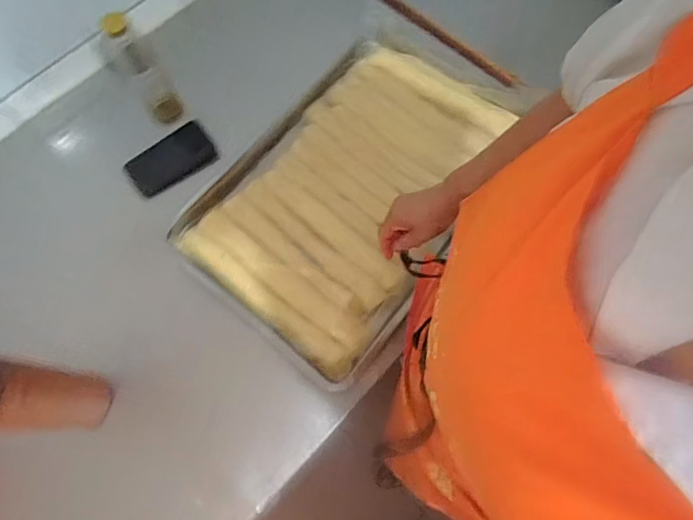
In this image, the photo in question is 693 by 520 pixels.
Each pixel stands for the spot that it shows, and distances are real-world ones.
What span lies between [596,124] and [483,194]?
0.090 meters

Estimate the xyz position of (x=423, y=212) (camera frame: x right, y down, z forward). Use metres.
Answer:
(0.099, -0.062, 0.580)

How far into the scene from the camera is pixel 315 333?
26.77 inches

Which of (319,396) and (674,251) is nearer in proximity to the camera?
(674,251)

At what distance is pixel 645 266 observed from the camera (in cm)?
16.2

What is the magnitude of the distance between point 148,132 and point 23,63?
0.788 feet

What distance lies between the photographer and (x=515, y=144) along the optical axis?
1.632 ft

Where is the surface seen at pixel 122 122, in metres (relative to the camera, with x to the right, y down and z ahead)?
(-0.465, -0.285, 0.918)

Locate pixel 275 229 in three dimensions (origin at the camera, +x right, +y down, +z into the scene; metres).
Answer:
(-0.118, -0.050, 0.737)

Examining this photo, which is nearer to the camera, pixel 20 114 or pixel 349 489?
pixel 20 114

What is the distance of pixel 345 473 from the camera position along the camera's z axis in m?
1.287

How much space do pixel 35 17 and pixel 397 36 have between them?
2.059ft

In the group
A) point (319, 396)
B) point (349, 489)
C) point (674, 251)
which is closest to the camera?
point (674, 251)

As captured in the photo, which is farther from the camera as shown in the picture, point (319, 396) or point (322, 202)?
point (322, 202)

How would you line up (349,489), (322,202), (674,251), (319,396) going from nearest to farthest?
(674,251) → (319,396) → (322,202) → (349,489)

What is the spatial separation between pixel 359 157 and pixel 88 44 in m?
0.545

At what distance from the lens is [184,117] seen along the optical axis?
2.746 feet

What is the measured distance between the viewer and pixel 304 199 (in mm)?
759

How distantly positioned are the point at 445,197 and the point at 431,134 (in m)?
0.272

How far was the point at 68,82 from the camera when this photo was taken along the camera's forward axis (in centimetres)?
83.1

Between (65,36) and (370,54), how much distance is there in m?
0.544

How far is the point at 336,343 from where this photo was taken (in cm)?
67.2

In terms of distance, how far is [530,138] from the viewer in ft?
1.567
